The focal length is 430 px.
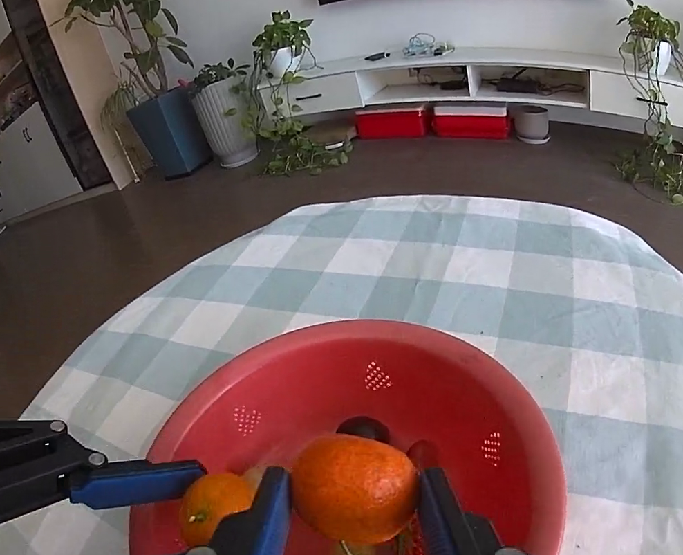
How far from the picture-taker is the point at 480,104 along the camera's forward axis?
1776mm

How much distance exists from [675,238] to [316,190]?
1.366m

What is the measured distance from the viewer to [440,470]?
0.106 meters

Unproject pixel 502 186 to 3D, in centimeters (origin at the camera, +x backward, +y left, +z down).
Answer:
(-146.7, -58.0, -35.6)

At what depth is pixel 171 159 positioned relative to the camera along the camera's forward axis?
7.797ft

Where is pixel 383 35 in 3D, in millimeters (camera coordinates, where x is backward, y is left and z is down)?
(-1883, -193, -1235)

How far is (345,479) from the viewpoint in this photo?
0.333 ft

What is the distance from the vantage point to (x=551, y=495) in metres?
0.132

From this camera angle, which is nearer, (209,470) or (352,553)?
(352,553)

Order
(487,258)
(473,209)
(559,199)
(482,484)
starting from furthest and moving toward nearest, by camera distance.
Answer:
(559,199), (473,209), (487,258), (482,484)

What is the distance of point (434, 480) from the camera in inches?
3.99

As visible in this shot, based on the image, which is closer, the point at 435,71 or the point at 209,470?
the point at 209,470

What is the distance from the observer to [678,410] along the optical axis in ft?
0.633

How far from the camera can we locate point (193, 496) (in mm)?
142

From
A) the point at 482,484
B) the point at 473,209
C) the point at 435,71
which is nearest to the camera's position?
the point at 482,484

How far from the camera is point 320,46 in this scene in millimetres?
2011

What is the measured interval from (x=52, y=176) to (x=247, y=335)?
3.724m

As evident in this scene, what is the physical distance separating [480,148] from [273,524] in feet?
6.277

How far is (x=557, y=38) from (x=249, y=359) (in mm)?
2069

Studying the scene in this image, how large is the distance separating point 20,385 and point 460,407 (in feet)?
5.870

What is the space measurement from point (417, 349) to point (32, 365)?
5.880 ft

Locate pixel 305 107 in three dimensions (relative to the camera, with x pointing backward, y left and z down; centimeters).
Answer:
(-193.9, 17.4, -83.2)

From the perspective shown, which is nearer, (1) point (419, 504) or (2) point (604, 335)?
(1) point (419, 504)
